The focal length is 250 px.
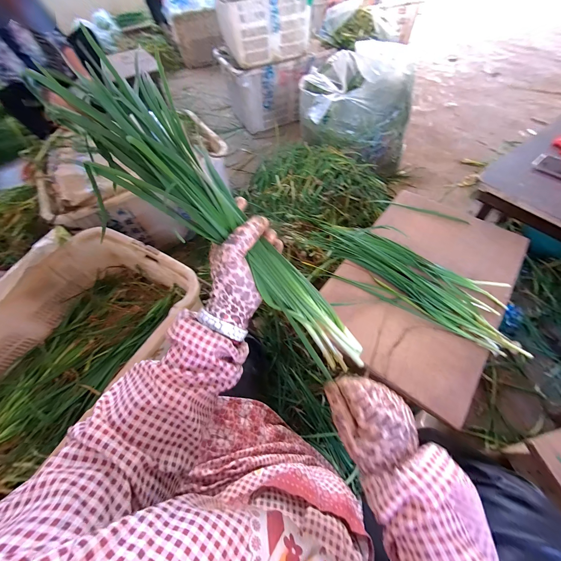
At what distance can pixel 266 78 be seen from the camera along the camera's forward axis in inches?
53.69

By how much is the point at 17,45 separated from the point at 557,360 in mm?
2564

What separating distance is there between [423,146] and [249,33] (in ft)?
3.68

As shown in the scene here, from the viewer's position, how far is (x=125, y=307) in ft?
2.61

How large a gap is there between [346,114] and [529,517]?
1.25m

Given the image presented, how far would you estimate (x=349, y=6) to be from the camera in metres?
1.47

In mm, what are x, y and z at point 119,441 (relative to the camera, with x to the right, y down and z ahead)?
(-153, 153, 234)

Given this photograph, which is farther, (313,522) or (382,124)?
(382,124)

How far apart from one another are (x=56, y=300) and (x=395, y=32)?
2107mm

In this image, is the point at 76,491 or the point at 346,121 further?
the point at 346,121

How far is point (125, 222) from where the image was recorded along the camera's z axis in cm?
91.4

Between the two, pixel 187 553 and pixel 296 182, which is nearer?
pixel 187 553

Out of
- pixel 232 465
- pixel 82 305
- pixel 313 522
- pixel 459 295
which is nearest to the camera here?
pixel 313 522

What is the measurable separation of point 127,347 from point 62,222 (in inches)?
18.07

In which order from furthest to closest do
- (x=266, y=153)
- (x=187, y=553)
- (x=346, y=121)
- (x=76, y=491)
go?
(x=266, y=153), (x=346, y=121), (x=76, y=491), (x=187, y=553)

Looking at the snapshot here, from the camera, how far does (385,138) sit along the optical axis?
114.2 cm

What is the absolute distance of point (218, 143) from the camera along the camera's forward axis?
0.96 metres

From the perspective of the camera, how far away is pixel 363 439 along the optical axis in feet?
0.82

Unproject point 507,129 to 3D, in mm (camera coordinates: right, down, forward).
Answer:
(1380, -918, 1499)

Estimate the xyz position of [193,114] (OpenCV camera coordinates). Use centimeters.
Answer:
(-38.8, -73.6, 109.0)

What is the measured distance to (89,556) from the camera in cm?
15.3

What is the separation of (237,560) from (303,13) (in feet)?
5.76

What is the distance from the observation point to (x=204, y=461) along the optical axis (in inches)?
14.05
